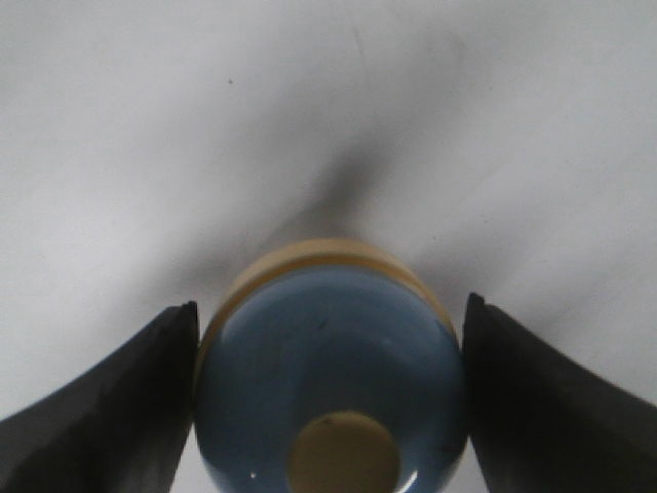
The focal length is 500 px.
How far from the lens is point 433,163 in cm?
16.6

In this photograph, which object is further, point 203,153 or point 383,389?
point 203,153

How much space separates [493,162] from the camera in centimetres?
16.8

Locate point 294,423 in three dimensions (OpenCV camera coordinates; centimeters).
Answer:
(-0.6, 3.4, 8.6)

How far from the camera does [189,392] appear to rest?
0.108m

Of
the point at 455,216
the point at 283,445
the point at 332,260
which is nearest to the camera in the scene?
the point at 283,445

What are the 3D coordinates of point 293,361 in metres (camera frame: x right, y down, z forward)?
(-0.006, 0.024, 0.088)

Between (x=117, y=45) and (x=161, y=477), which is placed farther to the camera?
(x=117, y=45)

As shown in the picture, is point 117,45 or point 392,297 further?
point 117,45

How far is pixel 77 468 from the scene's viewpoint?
6.9 centimetres

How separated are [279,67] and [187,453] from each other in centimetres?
12.7

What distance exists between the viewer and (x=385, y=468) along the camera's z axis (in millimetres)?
82

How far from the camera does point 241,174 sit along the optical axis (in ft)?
0.526

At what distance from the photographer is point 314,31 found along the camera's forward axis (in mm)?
161

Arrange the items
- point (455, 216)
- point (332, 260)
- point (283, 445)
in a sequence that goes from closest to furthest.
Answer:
point (283, 445) → point (332, 260) → point (455, 216)

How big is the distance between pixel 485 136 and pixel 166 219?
10.7 centimetres

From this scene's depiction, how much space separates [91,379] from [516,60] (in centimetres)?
15.4

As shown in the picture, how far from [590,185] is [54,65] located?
0.578 feet

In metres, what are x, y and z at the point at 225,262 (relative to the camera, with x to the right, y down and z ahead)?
(-0.033, 0.012, 0.161)

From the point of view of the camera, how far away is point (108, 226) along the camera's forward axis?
6.20 inches

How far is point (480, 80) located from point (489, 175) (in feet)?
0.102

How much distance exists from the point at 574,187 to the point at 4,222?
0.183 metres

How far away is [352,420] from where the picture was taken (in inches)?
3.27
